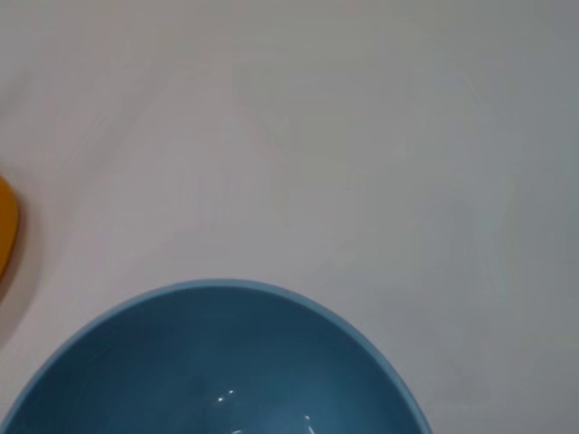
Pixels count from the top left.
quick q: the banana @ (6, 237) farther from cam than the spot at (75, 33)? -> No
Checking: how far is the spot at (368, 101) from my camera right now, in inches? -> About 12.3 in from the camera.
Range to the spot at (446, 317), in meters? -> Around 0.250 m.
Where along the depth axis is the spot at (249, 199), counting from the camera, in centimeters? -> 29.0 cm or so.
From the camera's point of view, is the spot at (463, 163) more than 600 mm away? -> No
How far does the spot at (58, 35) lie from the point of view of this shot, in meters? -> Estimated at 0.366 m.
